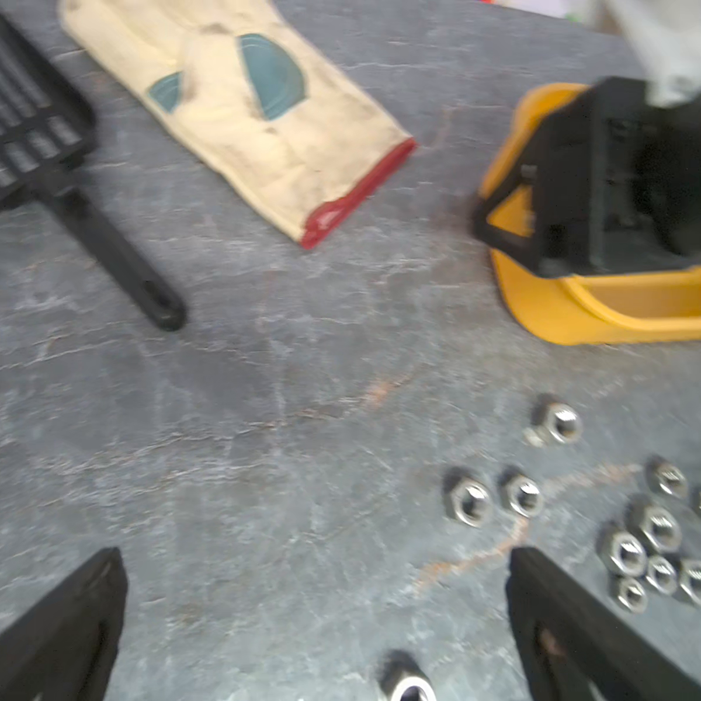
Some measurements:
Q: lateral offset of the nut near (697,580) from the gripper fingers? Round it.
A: Around 9 in to the right.
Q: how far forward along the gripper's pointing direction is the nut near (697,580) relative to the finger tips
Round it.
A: It's 4 in.
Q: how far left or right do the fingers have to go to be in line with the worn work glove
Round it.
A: That's 2 in to the left.
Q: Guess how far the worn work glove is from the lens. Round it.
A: About 11 in.
